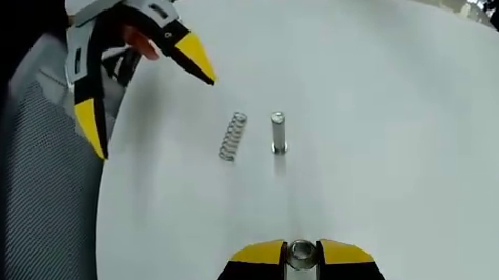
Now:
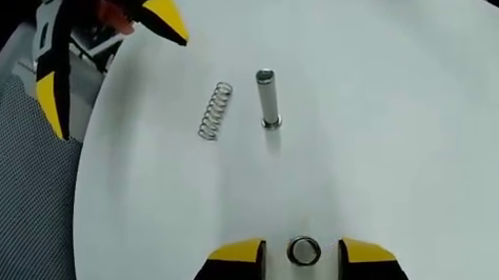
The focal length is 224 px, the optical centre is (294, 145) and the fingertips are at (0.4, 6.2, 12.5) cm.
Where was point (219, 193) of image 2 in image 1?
[235, 206]
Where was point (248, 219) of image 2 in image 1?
[258, 230]
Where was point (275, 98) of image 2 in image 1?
[284, 132]
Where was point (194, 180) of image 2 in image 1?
[214, 194]
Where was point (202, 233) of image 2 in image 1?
[217, 241]
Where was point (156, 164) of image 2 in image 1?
[179, 179]
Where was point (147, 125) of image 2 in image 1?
[169, 143]
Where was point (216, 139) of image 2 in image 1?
[233, 160]
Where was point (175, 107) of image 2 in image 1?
[196, 129]
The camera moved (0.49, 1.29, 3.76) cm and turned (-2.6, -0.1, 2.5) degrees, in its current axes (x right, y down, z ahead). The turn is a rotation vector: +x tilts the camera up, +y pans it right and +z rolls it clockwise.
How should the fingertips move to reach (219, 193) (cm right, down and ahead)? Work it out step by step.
In image 1: (235, 206)
Lens distortion: small
Without the rotation = (235, 206) rotated by (2.6, 0.1, -2.5) degrees = (239, 198)
Disparity in x = 239 − 219 = 20 px
Pixels from centre = 239 − 294 = -55 px
Depth = (focal length × move right − pixels from centre × move ahead) / disparity = (224 × 0.49 − (-55) × 3.76) / 20 = (109.76 − (-206.8)) / 20 = 316.56 / 20 = 15.8 cm
Right of the camera ≈ -5.6 cm
Down from the camera ≈ 3.6 cm
Offset = (right, down, depth) − fingertips = (-5.6, 3.6, 15.8) − (0.4, 6.2, 12.5) = (-6.0, -2.6, 3.3) cm
Between the fingers? no
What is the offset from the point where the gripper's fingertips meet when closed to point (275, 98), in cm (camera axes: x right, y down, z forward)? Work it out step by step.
In image 1: (284, 132)
Lens distortion: small
Without the rotation = (284, 132) rotated by (2.6, 0.1, -2.5) degrees = (284, 122)
Disparity in y = 122 − 98 = 24 px
Pixels from centre = 122 − 145 = -23 px
Depth = (focal length × move down − pixels from centre × move ahead) / disparity = (224 × 1.29 − (-23) × 3.76) / 24 = (288.96 − (-86.48)) / 24 = 375.44 / 24 = 15.6 cm
Right of the camera = (x − centre x) × depth / focal length = (275 − 294) × 15.6 / 224 = -1.3 cm
Down from the camera = (y − centre y) × depth / focal length = (98 − 145) × 15.6 / 224 = -3.3 cm
Offset = (right, down, depth) − fingertips = (-1.3, -3.3, 15.6) − (0.4, 6.2, 12.5) = (-1.7, -9.5, 3.1) cm
Between the fingers? no
